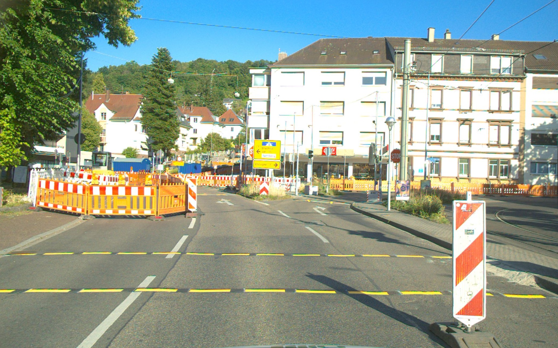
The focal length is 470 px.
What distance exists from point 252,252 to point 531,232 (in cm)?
1011

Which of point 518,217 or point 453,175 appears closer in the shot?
point 518,217

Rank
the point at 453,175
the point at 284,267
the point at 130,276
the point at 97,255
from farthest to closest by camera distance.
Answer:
the point at 453,175 → the point at 97,255 → the point at 284,267 → the point at 130,276

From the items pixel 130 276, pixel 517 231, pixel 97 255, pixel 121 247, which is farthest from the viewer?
pixel 517 231

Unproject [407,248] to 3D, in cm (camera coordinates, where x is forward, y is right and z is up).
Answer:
(1004, 265, -158)

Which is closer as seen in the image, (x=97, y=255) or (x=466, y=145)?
(x=97, y=255)

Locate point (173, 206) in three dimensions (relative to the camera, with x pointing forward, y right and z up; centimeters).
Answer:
(1582, -370, -115)

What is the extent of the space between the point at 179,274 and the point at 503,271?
17.1 ft

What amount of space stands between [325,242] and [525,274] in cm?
427

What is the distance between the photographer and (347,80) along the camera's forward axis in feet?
159

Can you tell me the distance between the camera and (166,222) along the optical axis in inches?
557

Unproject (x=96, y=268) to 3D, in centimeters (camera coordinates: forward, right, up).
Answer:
(741, -296, -147)

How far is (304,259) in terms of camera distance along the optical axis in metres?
8.40

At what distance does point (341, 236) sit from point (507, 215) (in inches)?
496

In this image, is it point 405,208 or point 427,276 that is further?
point 405,208

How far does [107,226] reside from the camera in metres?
13.1

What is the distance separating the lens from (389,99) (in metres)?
47.8

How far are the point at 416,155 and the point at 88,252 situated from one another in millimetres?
42500

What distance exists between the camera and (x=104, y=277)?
677cm

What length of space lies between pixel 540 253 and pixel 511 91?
4328 cm

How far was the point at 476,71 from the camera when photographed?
4764cm

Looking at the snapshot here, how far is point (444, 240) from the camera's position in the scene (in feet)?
35.6

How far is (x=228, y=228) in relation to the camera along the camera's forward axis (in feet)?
42.2
